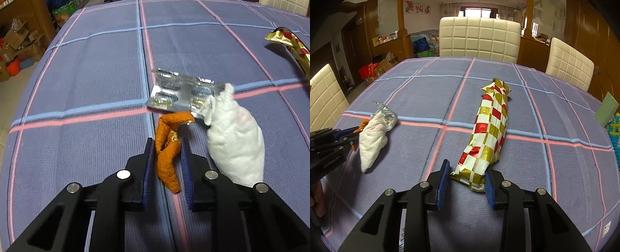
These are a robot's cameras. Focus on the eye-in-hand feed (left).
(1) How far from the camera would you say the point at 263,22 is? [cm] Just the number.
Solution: 25.8
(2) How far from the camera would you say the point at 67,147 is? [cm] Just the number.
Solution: 13.4
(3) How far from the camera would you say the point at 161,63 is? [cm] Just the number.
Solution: 18.4
